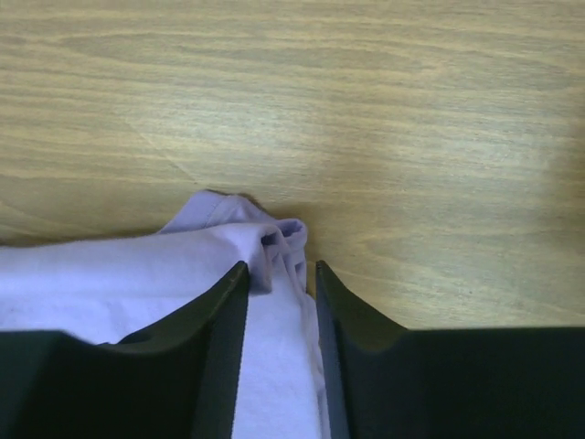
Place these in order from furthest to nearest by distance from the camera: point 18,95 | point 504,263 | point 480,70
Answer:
point 18,95
point 504,263
point 480,70

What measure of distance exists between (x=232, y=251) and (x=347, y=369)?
0.132 m

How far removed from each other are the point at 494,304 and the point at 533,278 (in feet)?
0.080

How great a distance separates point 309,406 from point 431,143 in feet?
0.522

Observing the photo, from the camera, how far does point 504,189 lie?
18.3cm

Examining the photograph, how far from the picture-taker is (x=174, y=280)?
0.199 m

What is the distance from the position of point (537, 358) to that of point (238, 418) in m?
0.216

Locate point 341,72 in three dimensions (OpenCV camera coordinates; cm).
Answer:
(2.4, -7.6, 18.3)

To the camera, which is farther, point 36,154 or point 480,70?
point 36,154

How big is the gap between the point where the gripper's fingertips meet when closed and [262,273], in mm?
33

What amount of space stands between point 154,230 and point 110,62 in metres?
0.101

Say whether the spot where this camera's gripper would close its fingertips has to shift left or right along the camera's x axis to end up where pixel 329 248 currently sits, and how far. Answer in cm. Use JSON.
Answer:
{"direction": "right", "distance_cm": 2.6}

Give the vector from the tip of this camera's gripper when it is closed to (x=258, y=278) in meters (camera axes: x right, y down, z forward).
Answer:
(-0.012, 0.009, 0.030)

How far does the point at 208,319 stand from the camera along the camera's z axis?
8.8 cm

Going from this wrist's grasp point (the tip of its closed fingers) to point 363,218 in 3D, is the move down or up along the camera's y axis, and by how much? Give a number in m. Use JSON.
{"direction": "up", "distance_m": 0.021}

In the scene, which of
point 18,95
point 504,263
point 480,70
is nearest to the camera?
point 480,70

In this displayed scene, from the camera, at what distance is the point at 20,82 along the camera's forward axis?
0.219m

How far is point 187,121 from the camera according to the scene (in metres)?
0.205

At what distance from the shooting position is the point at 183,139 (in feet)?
0.684

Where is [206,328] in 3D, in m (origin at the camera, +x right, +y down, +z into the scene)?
(-0.021, 0.025, 0.084)

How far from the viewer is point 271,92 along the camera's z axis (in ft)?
0.631

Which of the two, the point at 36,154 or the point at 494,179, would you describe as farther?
the point at 36,154

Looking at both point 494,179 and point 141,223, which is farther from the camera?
point 141,223

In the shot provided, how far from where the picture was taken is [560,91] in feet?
0.549

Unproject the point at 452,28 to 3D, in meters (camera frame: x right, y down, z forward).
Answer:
(0.075, -0.092, 0.169)

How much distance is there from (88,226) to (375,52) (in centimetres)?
20.6

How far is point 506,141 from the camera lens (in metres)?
0.177
